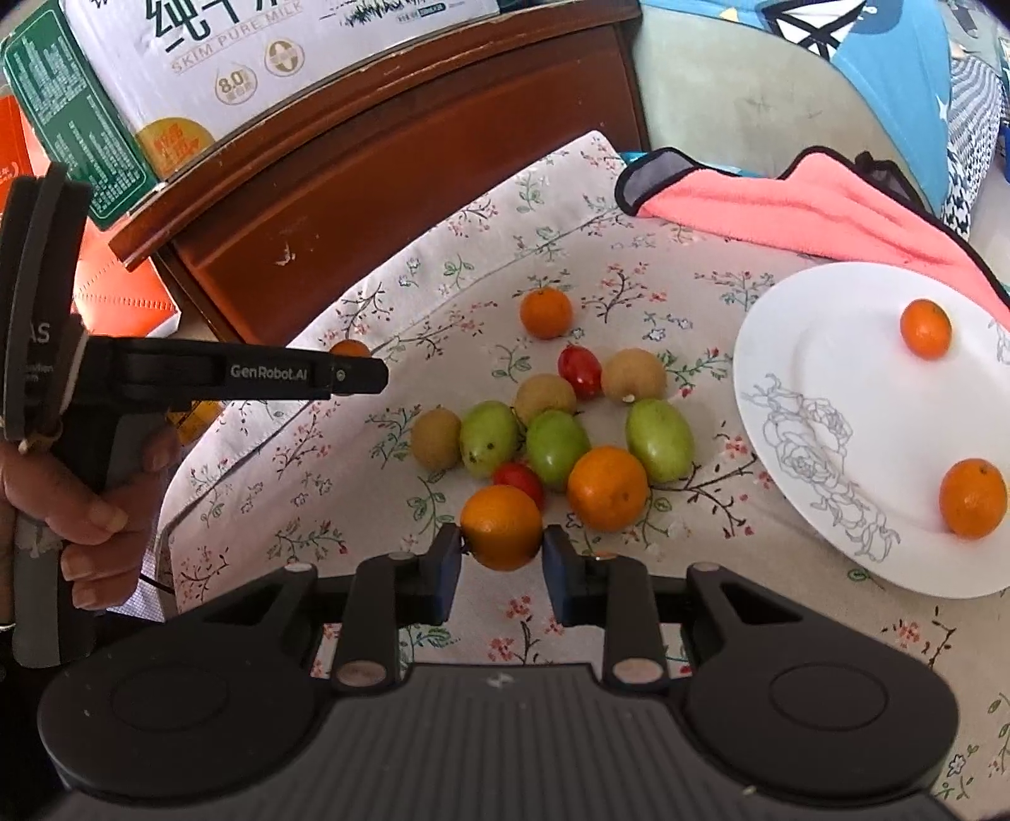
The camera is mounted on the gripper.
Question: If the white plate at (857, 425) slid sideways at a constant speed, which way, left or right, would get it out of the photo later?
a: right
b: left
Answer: b

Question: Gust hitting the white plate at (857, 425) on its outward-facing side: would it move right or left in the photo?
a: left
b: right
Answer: a

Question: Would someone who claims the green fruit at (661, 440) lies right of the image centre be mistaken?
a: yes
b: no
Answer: b

